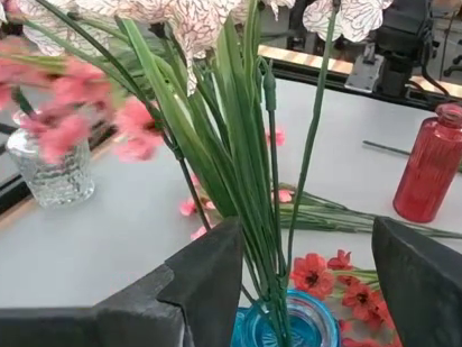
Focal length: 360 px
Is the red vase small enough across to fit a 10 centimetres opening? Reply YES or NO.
YES
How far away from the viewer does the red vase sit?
Around 36.7 centimetres
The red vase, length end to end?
Around 13.6 centimetres
